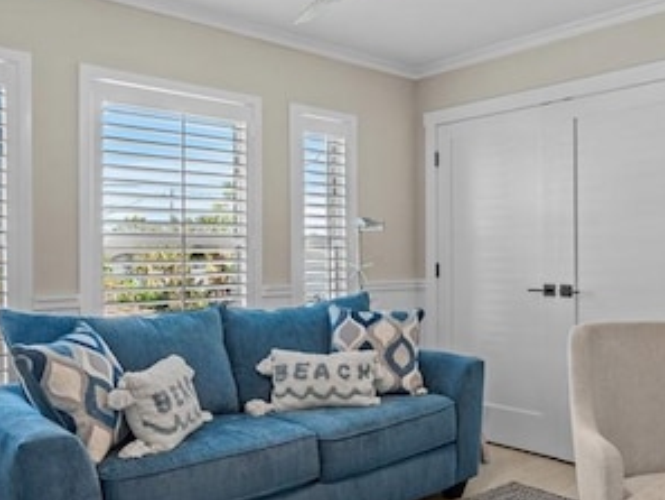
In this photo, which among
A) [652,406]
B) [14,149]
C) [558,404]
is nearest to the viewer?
[652,406]

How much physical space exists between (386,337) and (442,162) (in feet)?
5.69

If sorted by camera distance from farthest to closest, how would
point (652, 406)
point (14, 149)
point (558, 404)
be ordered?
point (558, 404) → point (14, 149) → point (652, 406)

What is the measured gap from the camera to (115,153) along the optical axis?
364 centimetres

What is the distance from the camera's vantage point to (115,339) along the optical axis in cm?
307

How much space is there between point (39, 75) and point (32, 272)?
91cm

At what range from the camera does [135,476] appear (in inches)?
95.4

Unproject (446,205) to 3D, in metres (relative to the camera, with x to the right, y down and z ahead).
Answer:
(0.80, -0.31, 4.78)

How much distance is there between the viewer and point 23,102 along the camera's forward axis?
132 inches

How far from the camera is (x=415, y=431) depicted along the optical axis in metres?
3.20

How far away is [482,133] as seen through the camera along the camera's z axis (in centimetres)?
454

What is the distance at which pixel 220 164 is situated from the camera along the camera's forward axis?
4.00 metres

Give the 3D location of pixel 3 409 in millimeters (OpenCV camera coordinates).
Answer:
(-1156, 568, 2608)

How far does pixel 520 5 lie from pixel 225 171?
6.09 feet

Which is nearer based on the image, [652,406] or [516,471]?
[652,406]

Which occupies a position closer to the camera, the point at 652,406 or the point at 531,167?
the point at 652,406

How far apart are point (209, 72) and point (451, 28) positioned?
55.7 inches

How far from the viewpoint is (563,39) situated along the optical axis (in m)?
4.04

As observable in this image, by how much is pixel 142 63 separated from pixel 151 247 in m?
0.95

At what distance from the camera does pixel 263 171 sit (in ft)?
13.7

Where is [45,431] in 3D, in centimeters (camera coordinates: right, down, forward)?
(-89, 58, 230)

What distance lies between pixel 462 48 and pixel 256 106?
55.3 inches

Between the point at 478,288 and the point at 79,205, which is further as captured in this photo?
the point at 478,288
